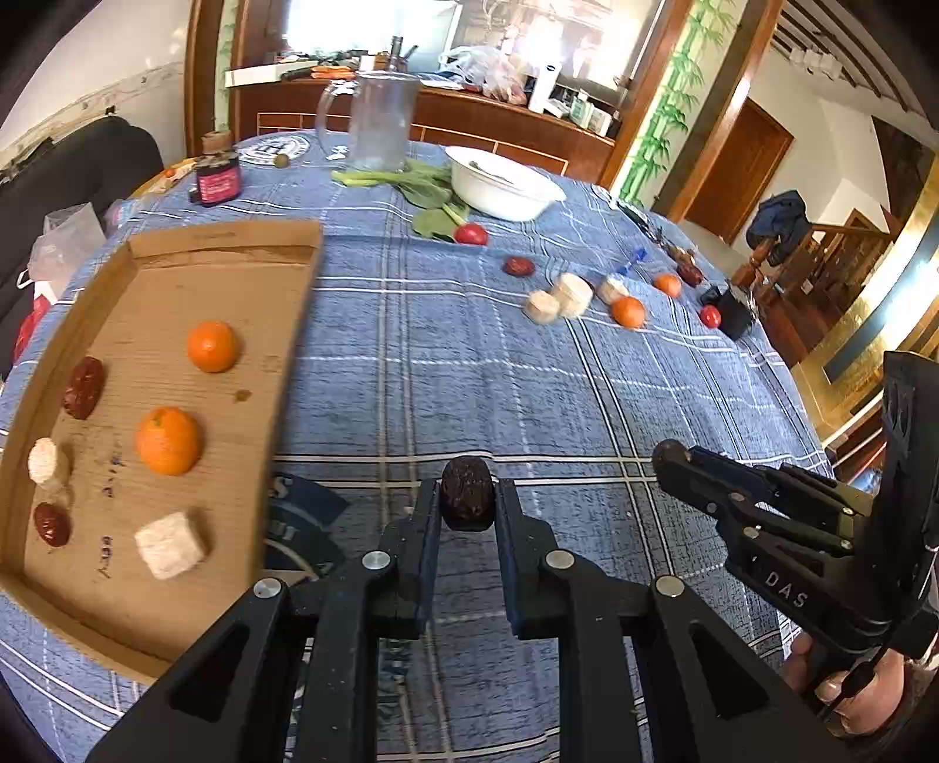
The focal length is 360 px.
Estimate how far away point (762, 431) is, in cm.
28.5
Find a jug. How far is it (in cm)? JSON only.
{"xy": [382, 96], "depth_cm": 30.1}
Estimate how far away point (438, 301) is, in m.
0.27
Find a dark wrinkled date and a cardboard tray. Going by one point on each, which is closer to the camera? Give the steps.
Dark wrinkled date: pixel (468, 493), depth: about 11.1 cm
Cardboard tray: pixel (265, 287), depth: about 23.7 cm
Comparison: 11.1 < 23.7
Closer to the camera: dark wrinkled date
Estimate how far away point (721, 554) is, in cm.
19.2
